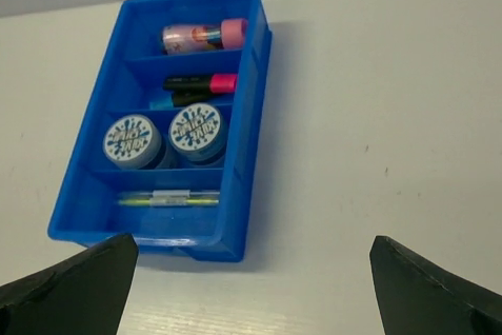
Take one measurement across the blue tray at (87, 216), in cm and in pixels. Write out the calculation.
Real size ~ 20.5 cm
Edges: (88, 103), (259, 125)
Size in the image = sqrt((259 - 88)**2 + (125 - 103)**2) = 172 px
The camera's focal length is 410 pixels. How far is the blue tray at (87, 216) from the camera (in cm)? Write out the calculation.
Distance = focal length * real size / size in the image = 410 * 20.5 / 172 = 48.9 cm
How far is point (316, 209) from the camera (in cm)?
46.1
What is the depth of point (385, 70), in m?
0.515
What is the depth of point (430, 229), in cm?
42.2
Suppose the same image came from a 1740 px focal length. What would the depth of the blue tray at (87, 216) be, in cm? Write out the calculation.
Distance = focal length * real size / size in the image = 1740 * 20.5 / 172 = 207.4 cm
